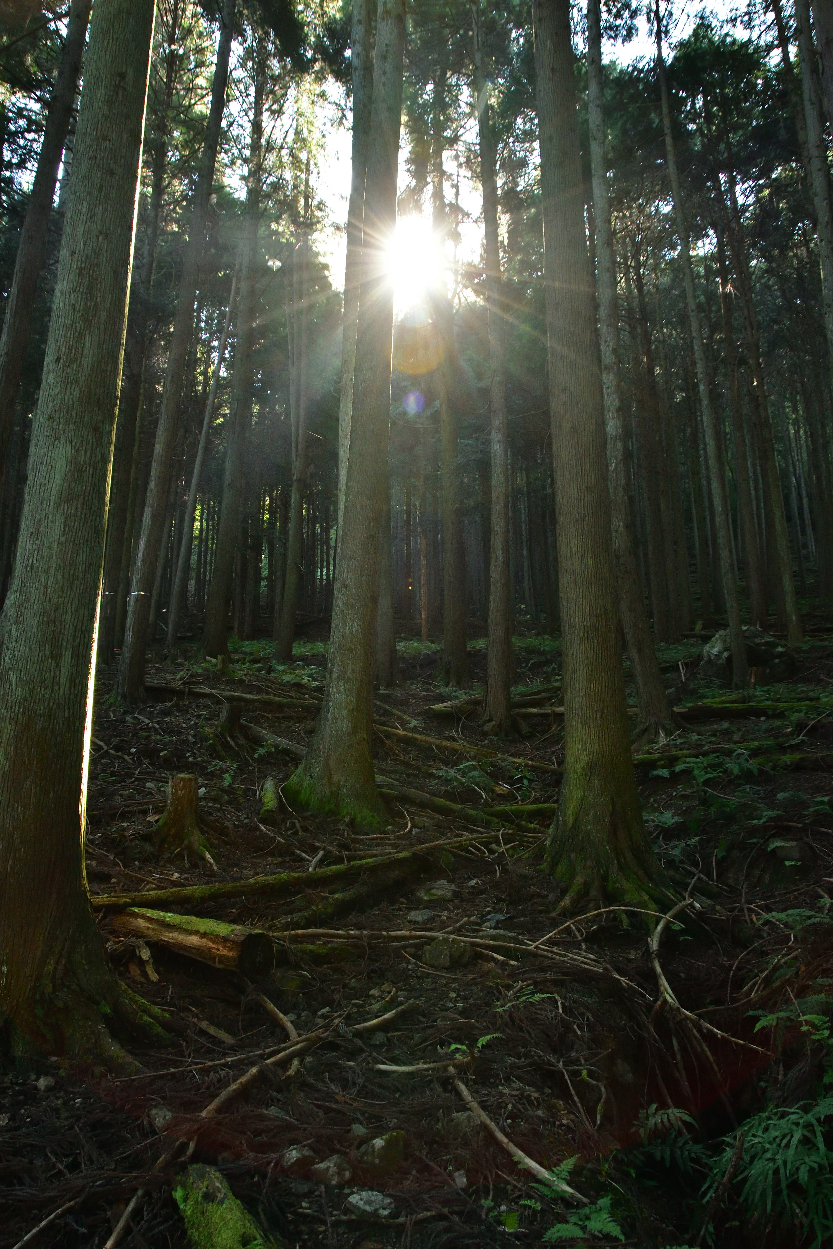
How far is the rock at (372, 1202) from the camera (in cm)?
223.6
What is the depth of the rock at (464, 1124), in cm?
262.9
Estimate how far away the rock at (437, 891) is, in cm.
541.8
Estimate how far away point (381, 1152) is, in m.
2.410
